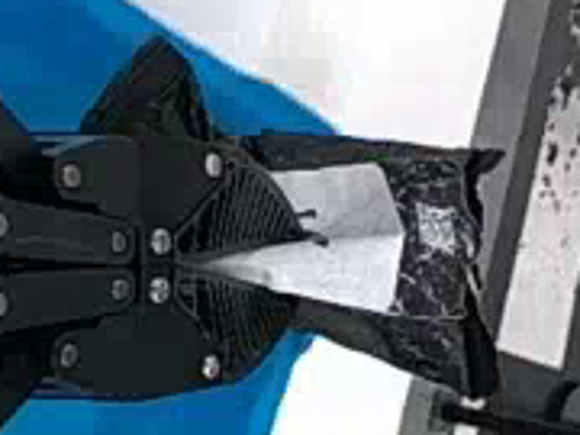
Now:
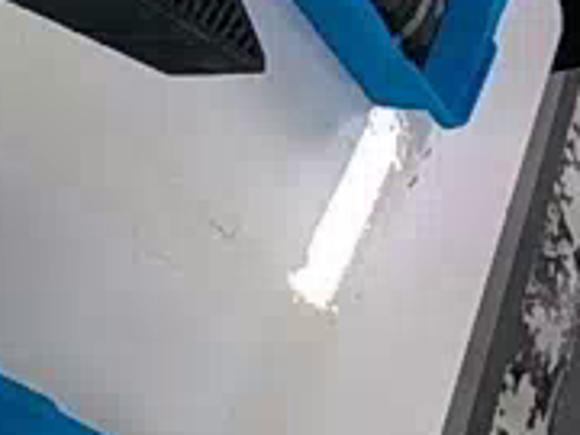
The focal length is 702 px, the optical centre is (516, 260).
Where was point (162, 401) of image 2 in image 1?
[199, 14]
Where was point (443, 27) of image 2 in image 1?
out of view
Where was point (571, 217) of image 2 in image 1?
out of view
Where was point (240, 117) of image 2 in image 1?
out of view
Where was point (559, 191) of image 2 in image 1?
out of view
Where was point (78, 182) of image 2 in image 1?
out of view
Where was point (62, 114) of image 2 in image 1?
out of view
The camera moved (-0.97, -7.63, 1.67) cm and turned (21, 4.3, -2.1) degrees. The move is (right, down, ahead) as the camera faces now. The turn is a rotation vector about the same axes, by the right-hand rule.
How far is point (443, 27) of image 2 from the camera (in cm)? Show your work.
Same point in image 1: out of view, so can't triangulate
Estimated depth: about 61.5 cm
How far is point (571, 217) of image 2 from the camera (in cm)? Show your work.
Same point in image 1: out of view, so can't triangulate
Estimated depth: about 278.2 cm
